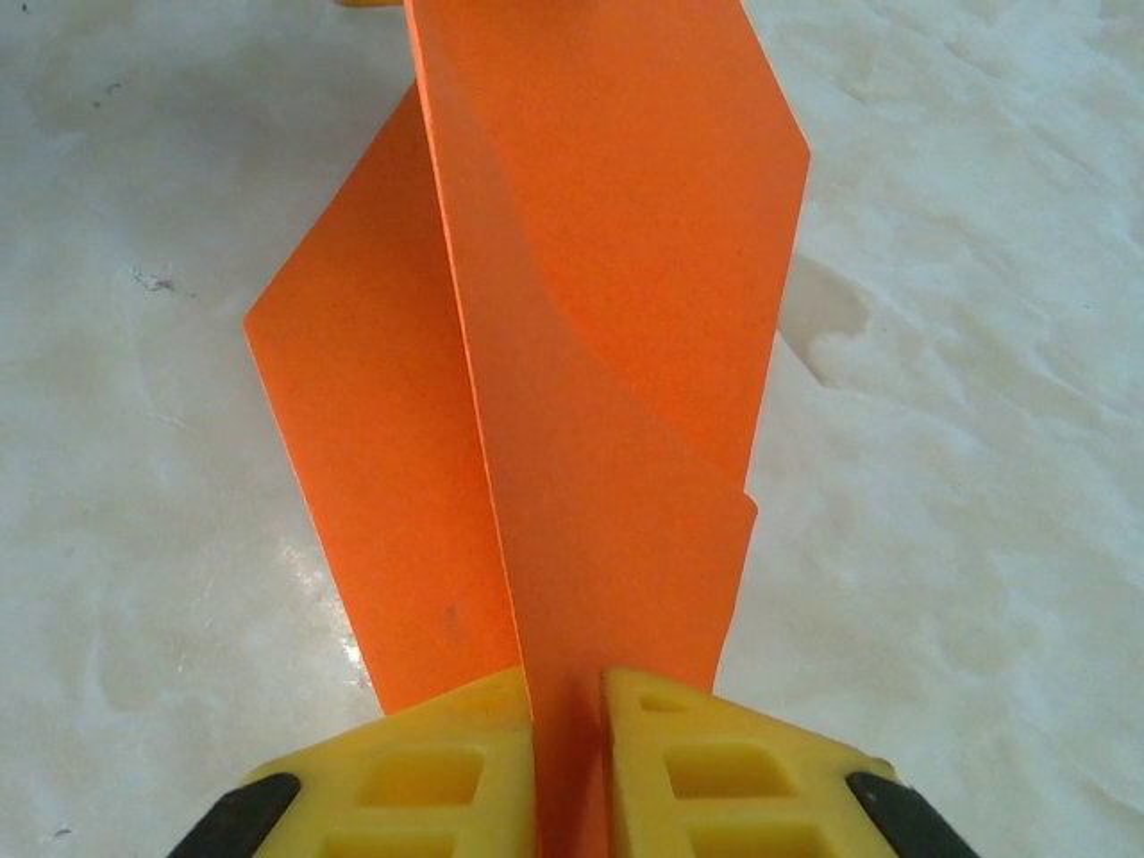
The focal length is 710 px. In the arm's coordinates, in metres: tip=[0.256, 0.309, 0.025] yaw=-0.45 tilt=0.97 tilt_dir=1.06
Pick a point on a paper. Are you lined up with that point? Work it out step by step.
Paper: pixel (608, 269)
Going straight down, the gripper lands at: (577, 702)
Error right in the image ~ 0.007 m
Error up in the image ~ 0.086 m
Image right, in the arm's axes = (cos(yaw), sin(yaw)) = (cos(-0.45), sin(-0.45)) = (0.900, -0.435)
Image up, in the arm's axes = (-sin(yaw), cos(yaw)) = (0.435, 0.900)
Move = error right * image right + error up * image up = 0.007 * (0.900, -0.435) + 0.086 * (0.435, 0.900) = (0.044, 0.074) m
Target = tip + move = (0.256, 0.309) + (0.044, 0.074) = (0.300, 0.383) m
Length of the move = sqrt(0.044**2 + 0.074**2) = 0.086 m
Lined up (within 0.02 m)? 0.086 >= 0.02, so no
